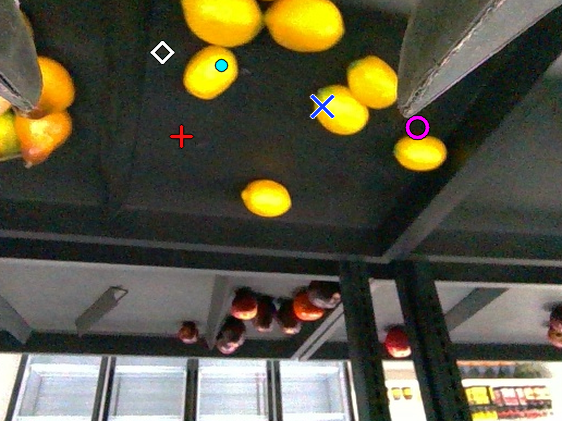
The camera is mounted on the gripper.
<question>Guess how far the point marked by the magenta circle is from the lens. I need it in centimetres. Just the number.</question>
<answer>71.1</answer>
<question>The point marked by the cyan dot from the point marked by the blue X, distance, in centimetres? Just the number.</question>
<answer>15.7</answer>
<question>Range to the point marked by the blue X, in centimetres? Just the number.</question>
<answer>61.3</answer>
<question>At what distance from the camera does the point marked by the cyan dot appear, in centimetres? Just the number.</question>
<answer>53.8</answer>
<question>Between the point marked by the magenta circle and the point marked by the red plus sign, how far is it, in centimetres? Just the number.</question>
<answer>38.3</answer>
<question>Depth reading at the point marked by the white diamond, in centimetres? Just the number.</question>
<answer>54.5</answer>
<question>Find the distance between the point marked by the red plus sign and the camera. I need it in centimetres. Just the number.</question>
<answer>69.2</answer>
